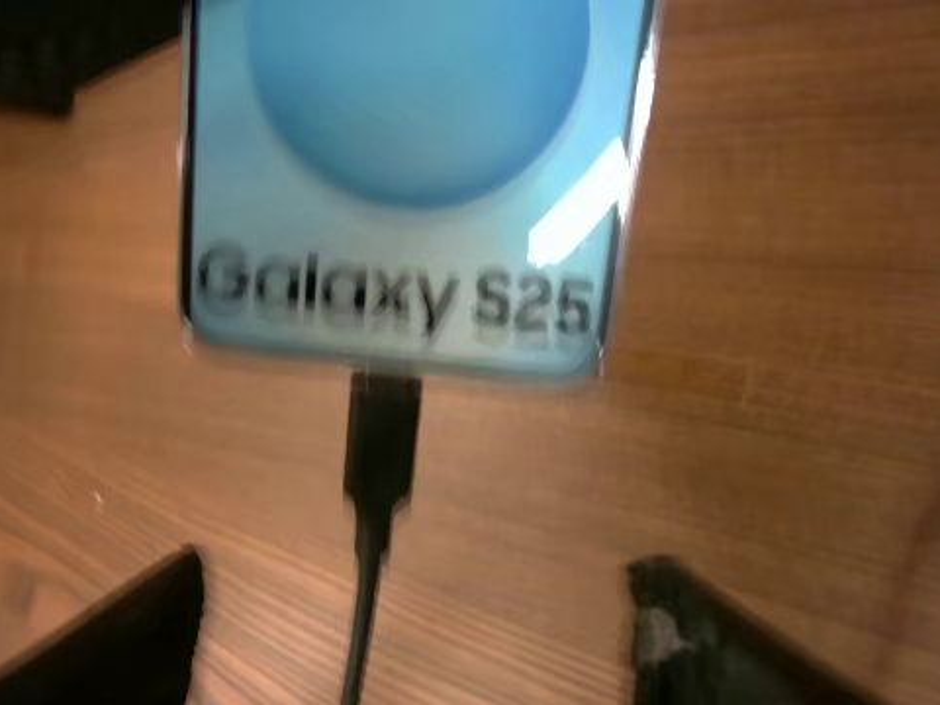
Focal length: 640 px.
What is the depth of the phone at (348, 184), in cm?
10.1
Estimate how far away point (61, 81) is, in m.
0.12
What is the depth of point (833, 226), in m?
0.25
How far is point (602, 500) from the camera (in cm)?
28.4
